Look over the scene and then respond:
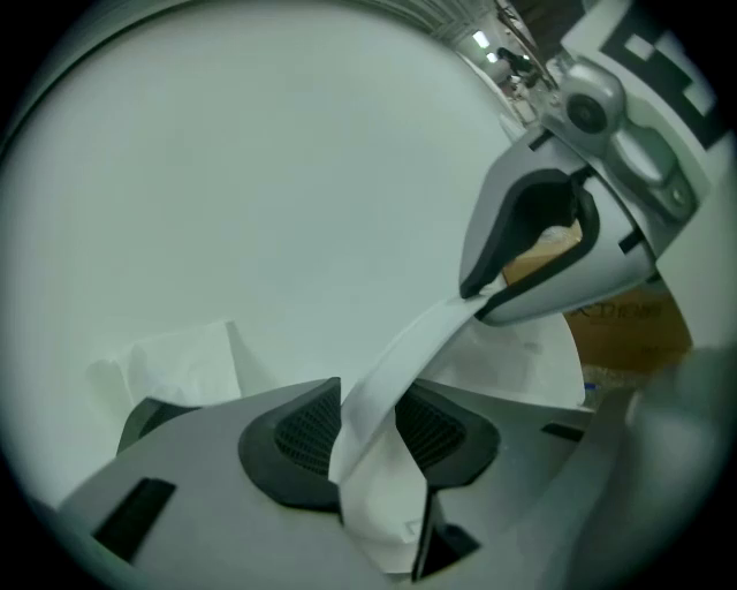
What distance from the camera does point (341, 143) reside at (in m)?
0.28

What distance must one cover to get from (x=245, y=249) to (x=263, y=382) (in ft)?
0.66

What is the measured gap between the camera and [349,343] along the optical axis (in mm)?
293

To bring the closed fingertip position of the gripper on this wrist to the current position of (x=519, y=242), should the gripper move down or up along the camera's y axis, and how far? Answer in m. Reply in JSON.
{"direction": "up", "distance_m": 0.091}

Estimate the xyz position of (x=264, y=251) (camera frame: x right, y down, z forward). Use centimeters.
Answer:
(-15.4, -6.2, 22.9)

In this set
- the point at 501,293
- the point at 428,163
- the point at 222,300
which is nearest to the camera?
the point at 501,293

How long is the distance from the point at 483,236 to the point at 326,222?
24.4cm

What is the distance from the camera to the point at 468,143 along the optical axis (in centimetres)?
42.2

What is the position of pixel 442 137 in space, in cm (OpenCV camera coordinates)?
(21.6, -46.4, 38.9)

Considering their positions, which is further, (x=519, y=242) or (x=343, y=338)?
(x=343, y=338)

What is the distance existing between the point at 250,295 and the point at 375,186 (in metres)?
0.30

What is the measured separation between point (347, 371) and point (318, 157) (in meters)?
0.39

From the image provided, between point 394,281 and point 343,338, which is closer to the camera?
point 343,338

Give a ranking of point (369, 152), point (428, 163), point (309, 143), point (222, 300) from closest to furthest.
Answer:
point (222, 300)
point (309, 143)
point (369, 152)
point (428, 163)

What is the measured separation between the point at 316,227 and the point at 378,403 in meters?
0.26

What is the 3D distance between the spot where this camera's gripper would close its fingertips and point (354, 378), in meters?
0.21

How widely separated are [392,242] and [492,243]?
261 mm

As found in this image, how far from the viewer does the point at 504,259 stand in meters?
0.10

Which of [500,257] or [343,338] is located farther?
[343,338]

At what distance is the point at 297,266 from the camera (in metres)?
0.25

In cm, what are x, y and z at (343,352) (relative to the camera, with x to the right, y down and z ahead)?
(-4.4, 9.9, 28.7)

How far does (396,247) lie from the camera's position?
0.34 meters

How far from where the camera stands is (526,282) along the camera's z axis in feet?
0.25

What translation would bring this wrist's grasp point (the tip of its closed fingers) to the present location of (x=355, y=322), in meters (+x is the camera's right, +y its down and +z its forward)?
(-0.033, -0.005, 0.188)

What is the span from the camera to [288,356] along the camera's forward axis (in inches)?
9.65

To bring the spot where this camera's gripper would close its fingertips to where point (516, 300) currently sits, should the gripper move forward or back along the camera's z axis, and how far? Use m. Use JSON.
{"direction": "back", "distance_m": 0.030}

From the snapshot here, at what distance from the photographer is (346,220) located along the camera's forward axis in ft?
0.95
